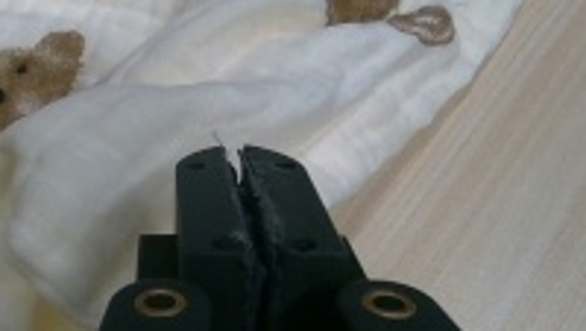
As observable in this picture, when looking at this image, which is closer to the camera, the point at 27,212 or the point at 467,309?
the point at 27,212

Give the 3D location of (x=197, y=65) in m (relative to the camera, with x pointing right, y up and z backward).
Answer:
(-0.025, 0.026, -0.163)

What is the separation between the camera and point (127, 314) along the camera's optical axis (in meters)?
0.07

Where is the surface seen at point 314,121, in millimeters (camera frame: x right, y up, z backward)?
(5, 11, -165)

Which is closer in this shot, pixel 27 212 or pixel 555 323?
pixel 27 212

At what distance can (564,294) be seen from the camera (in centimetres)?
17.5

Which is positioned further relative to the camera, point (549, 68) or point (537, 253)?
point (549, 68)

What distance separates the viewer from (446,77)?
19.6 cm

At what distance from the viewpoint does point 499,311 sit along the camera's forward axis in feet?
0.55

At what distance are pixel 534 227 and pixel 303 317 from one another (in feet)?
0.39

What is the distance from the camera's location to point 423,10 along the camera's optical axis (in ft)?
0.67

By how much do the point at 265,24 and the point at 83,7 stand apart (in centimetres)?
5.2

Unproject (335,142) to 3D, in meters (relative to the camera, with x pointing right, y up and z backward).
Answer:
(0.010, 0.006, -0.168)

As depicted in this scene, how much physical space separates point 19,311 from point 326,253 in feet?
0.20

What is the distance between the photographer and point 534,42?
214 mm

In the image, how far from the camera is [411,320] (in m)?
0.07

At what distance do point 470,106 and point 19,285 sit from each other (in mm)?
137

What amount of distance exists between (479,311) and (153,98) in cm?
9.5

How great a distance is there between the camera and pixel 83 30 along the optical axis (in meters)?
0.17

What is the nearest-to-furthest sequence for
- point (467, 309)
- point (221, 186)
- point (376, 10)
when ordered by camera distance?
1. point (221, 186)
2. point (467, 309)
3. point (376, 10)

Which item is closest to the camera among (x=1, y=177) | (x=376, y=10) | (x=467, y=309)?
(x=1, y=177)

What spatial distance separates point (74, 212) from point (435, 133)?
0.367 ft

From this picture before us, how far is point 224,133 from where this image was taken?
0.461ft
